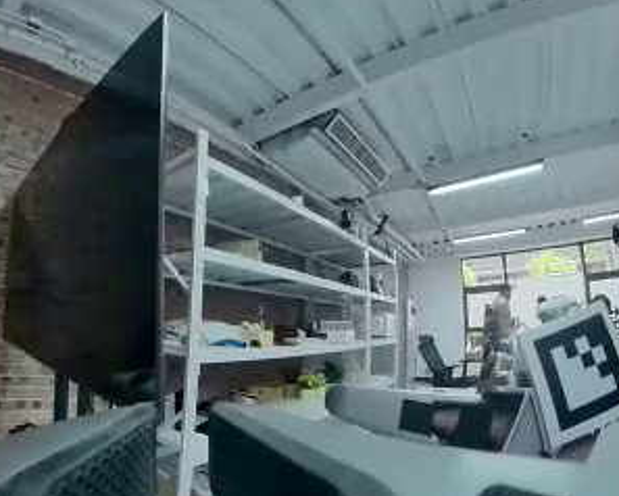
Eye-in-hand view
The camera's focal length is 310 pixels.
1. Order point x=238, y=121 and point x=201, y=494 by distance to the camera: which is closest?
In the comparison between point x=238, y=121 and point x=201, y=494, the closer to the camera is point x=201, y=494.
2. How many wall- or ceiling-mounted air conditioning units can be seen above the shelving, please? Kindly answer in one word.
One
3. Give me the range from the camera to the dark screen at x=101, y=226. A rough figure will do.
From where the picture was taken, the dark screen at x=101, y=226 is about 0.5 metres away.
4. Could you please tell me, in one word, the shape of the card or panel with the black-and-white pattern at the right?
Square
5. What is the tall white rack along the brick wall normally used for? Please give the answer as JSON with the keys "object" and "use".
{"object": "shelving rack", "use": "storing items"}
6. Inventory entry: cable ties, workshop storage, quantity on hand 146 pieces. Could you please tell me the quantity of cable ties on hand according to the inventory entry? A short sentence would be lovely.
There are 146 pieces of cable ties on hand.
